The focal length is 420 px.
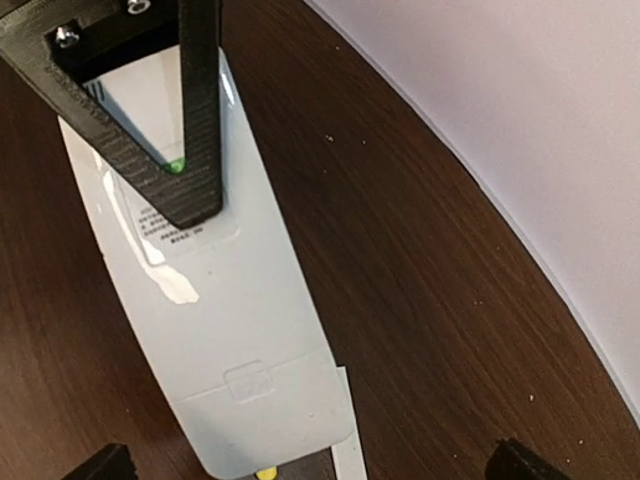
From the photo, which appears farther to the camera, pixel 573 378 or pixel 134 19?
pixel 573 378

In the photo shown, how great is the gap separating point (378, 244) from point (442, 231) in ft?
0.326

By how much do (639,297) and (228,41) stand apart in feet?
2.286

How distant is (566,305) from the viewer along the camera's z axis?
1.764 feet

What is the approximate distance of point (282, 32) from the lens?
62.2cm

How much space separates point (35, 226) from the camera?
0.357 metres

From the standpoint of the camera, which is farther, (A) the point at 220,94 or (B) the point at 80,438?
(B) the point at 80,438

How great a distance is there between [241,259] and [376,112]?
1.709 ft

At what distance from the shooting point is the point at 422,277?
18.74 inches

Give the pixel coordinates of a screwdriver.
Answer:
[266, 475]

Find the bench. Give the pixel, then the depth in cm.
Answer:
(424,264), 48.5 cm

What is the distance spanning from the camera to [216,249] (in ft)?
0.374

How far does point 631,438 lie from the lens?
469 mm

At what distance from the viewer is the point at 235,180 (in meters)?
0.114

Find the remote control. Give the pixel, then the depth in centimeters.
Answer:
[227,326], 11.7 centimeters

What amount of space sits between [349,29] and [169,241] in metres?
0.696

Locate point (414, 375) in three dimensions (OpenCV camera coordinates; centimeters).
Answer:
(9.9, 13.9, 41.4)

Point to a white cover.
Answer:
(349,462)

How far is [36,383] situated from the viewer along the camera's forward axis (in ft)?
0.962

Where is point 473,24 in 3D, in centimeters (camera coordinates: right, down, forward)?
(21.8, -30.4, 51.5)

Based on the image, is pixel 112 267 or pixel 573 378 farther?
pixel 573 378
